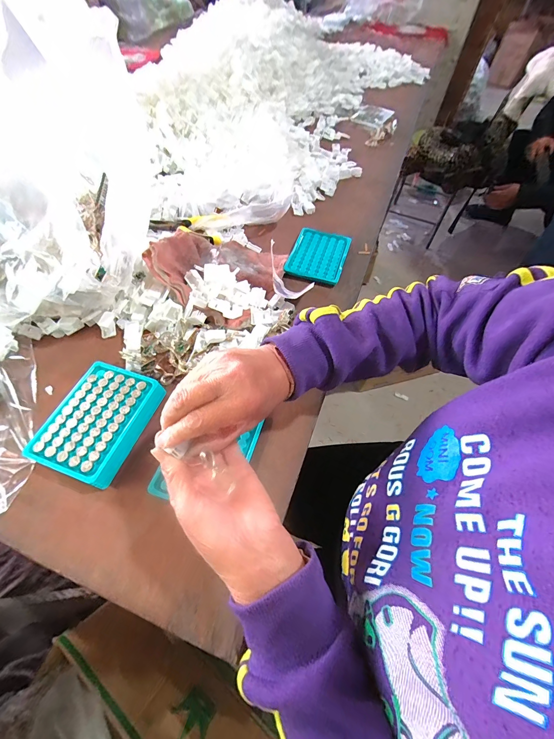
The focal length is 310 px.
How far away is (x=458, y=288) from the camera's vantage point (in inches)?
12.70

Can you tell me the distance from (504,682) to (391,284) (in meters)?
1.61

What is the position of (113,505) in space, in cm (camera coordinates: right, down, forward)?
(-17.9, 14.9, 33.6)

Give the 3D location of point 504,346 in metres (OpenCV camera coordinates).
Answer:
(0.186, -0.019, 0.251)

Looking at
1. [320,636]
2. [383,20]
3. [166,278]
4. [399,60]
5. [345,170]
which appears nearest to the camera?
[320,636]

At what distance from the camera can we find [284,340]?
29.2 centimetres

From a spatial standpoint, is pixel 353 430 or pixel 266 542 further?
pixel 353 430

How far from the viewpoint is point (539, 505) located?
0.559 feet

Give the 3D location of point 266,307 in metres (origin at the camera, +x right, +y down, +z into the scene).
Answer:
(-0.016, -0.094, 0.469)

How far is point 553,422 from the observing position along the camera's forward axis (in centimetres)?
18.6

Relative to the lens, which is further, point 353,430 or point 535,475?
point 353,430

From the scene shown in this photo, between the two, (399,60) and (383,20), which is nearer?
(399,60)

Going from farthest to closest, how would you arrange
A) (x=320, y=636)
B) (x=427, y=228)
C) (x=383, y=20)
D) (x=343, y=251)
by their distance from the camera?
(x=427, y=228) → (x=383, y=20) → (x=343, y=251) → (x=320, y=636)

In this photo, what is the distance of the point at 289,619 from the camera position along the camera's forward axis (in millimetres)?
208

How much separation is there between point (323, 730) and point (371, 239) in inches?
26.20

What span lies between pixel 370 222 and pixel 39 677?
1.00 m

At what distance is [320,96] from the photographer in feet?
3.00

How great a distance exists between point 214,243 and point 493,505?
525 mm

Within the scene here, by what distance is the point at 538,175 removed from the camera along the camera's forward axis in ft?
4.97

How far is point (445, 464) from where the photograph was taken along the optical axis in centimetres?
23.8

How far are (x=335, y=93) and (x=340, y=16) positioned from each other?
78.6 cm

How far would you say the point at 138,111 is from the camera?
702mm

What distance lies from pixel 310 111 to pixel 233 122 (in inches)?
9.96
